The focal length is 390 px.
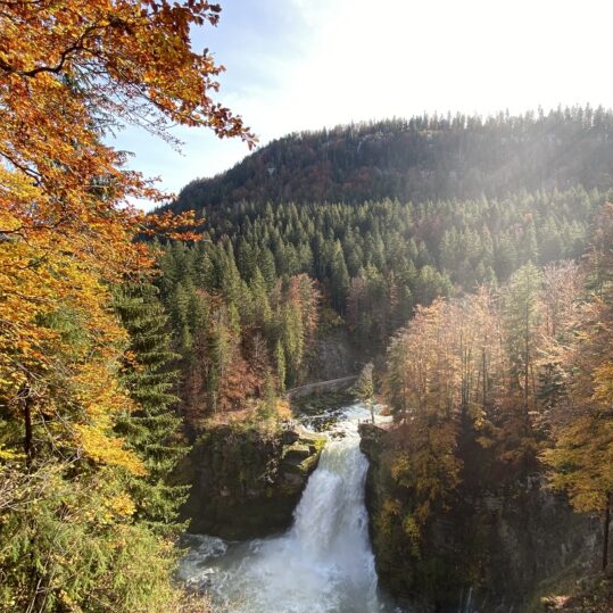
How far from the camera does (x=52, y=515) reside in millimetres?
8440

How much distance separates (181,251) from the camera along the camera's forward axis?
5421 centimetres

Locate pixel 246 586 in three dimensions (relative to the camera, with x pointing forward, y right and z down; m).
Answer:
(26.89, -4.26, 19.85)

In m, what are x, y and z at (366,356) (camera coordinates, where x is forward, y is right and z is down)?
(65.36, 10.27, 8.57)

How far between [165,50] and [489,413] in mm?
29643

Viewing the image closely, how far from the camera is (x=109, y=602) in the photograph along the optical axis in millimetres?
9956

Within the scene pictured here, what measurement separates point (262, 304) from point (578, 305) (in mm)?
34788

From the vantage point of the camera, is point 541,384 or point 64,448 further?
point 541,384

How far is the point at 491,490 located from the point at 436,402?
6.28m

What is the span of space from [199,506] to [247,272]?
136 feet

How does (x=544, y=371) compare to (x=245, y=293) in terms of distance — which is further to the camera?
(x=245, y=293)

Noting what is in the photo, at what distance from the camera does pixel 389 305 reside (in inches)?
2619

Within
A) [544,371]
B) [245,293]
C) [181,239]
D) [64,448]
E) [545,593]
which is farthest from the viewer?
[245,293]

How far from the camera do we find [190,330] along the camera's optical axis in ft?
139

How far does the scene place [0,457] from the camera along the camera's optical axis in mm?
9149

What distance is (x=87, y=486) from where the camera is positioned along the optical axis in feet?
30.4

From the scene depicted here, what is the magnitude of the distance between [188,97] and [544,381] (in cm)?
2585

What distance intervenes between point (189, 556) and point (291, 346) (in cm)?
2695

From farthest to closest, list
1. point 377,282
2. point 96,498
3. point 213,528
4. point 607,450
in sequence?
point 377,282 → point 213,528 → point 607,450 → point 96,498

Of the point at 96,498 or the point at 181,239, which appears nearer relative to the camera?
the point at 181,239

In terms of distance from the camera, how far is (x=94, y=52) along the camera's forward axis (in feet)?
14.4

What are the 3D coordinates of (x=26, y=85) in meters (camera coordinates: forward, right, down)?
(5.06, -3.52, -2.77)

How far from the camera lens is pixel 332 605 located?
2463cm
